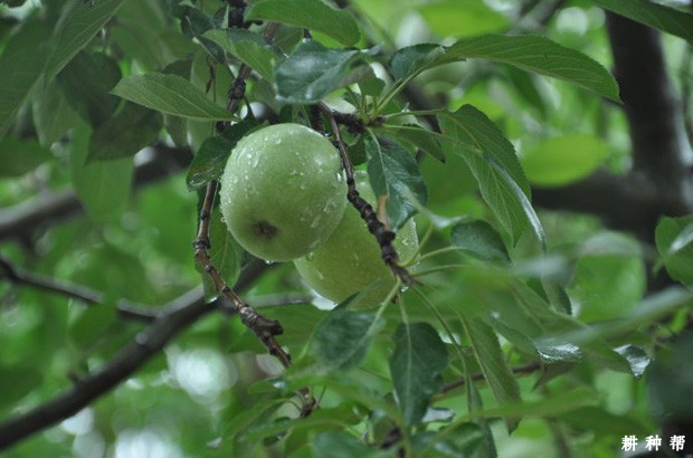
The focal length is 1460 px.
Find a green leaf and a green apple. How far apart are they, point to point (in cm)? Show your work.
Green leaf: at (540, 59), depth ≈ 75.2 cm
Green apple: at (283, 191), depth ≈ 70.9 cm
Difference across the image ≈ 14.8 cm
Depth difference = 75.2 - 70.9 = 4.3 cm
Distance = √(difference across the image² + depth difference²) = √(14.8² + 4.3²) = 15.4 cm
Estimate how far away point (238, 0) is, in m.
0.820
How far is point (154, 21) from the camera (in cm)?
95.8
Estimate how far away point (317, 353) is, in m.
0.638
